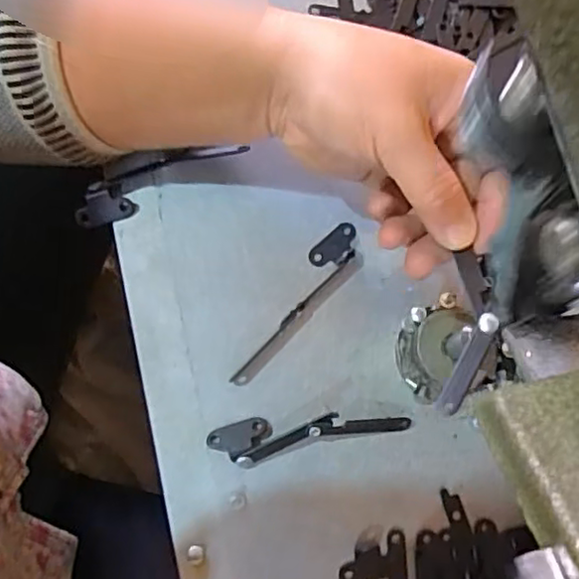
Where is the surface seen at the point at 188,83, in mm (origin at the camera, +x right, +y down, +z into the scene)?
(-43, -89, 286)

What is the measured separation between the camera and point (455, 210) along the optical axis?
25.4 centimetres

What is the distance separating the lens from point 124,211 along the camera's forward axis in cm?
34.0

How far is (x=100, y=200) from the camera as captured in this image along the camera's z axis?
1.102ft

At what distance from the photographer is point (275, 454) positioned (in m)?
0.311

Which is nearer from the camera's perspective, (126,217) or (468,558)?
(468,558)

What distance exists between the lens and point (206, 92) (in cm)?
28.7

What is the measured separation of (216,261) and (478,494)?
0.572 feet

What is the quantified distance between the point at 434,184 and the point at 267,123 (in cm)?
8.2

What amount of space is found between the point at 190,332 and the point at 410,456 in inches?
4.95

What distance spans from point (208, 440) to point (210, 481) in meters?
0.019

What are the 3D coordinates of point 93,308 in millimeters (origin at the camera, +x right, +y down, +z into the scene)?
(-188, 19, 635)

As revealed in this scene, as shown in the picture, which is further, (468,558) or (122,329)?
(122,329)

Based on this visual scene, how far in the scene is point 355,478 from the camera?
0.309m

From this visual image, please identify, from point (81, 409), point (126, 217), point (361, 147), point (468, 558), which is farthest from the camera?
point (81, 409)

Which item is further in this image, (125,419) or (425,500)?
(125,419)

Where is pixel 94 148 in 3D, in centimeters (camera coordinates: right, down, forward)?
(-9.3, -6.7, 31.8)

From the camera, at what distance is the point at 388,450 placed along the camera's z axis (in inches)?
12.24

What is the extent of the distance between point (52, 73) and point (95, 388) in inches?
14.91

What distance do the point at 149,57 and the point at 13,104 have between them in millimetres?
65

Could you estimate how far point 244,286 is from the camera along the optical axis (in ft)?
1.088

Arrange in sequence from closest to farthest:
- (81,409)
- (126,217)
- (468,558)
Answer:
(468,558)
(126,217)
(81,409)

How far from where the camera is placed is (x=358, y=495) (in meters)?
0.307
